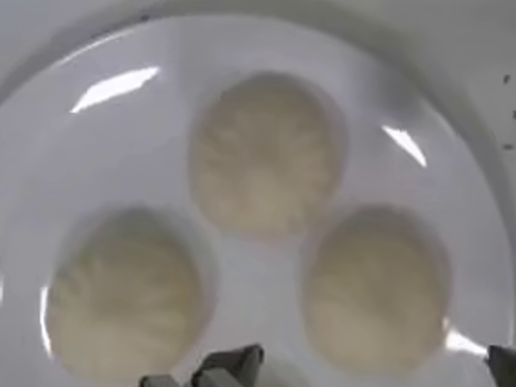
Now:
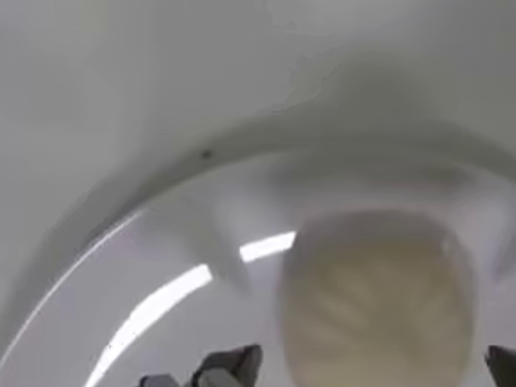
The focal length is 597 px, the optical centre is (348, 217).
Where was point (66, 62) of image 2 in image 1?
out of view
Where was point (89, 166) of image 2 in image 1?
[51, 21]
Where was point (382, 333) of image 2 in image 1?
[272, 180]
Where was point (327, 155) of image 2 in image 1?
[241, 31]
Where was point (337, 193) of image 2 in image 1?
[244, 61]
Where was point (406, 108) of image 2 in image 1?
[311, 2]
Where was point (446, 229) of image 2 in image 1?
[331, 102]
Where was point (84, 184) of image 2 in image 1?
[45, 35]
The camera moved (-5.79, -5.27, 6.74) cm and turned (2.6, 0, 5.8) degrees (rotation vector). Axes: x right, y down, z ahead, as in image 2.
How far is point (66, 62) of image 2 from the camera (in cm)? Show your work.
Match in image 1: out of view, so can't triangulate
Estimated depth ~ 25.7 cm
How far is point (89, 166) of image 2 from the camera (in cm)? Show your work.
Match in image 1: (51, 21)
Lens distortion: small
Without the rotation = (51, 21) rotated by (-2.6, 0, -5.8) degrees = (38, 81)
Parallax in y = 81 - 166 = -85 px
Pixels from centre = 81 - 217 = -136 px
Depth = (focal length * move down - pixels from centre * move ahead) / parallax = (597 * (-5.27) - (-136) * 6.74) / (-85) = (-3146.19 - (-916.64)) / (-85) = -2229.55 / (-85) = 26.2 cm
